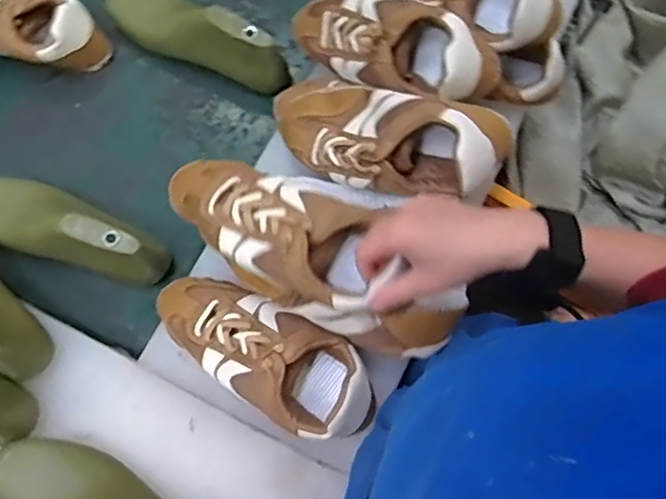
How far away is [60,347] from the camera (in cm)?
58.6

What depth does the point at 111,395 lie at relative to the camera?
57.0cm

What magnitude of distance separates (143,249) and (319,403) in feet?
0.78

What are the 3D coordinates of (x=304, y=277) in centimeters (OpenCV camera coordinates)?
(-2.3, 2.3, 47.2)

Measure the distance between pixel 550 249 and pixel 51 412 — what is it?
47.6 centimetres

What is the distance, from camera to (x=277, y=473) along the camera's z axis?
1.820 feet

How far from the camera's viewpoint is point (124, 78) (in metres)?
0.73

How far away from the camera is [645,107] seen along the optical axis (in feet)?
2.33

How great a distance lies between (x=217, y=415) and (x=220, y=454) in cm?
3.7

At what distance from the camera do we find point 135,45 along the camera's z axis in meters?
0.74

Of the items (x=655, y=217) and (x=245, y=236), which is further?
(x=655, y=217)

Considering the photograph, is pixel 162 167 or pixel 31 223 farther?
pixel 162 167

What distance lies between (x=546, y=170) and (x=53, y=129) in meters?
0.62

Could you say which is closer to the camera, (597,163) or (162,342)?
(162,342)

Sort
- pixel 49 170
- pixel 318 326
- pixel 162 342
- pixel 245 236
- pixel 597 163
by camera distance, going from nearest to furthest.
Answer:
pixel 245 236
pixel 318 326
pixel 162 342
pixel 49 170
pixel 597 163

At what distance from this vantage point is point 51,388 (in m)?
0.57

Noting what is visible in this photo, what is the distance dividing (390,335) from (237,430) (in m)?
0.18

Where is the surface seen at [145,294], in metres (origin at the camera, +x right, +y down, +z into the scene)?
(-0.209, 0.050, 0.654)

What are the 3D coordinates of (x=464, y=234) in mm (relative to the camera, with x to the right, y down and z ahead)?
(95, -11, 415)

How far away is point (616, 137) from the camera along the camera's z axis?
2.365 ft

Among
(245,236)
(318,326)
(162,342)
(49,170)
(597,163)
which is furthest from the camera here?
(597,163)

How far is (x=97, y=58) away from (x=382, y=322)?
0.51 meters

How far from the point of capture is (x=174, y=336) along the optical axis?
562 mm
